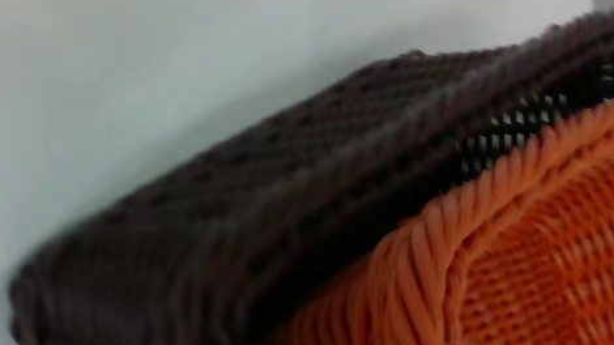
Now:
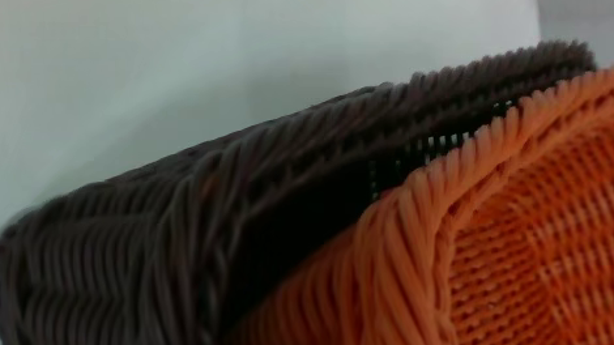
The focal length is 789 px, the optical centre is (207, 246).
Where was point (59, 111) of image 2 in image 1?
[132, 52]
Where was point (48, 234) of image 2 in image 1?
moved
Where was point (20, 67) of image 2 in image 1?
[100, 5]
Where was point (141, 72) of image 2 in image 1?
[210, 20]
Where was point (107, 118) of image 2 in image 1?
[176, 62]
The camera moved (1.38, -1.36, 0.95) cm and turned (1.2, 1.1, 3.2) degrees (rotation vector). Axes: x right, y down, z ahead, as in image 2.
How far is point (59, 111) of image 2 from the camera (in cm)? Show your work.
Match in image 1: (132, 52)
Lens distortion: small
With the camera's turn undone = (132, 52) rotated by (-1.2, -1.1, -3.2) degrees = (107, 74)
Shift in x = 107 - 59 = 48 px
Pixels from centre = 107 - 207 = -100 px
Depth = (focal length · move right - pixels from centre · move ahead) / shift = (789 · 1.38 - (-100) · 0.95) / 48 = (1088.82 - (-95)) / 48 = 1183.82 / 48 = 24.7 cm
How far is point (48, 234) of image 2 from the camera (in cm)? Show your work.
Match in image 1: it moved, so can't triangulate
Depth ≈ 21.7 cm
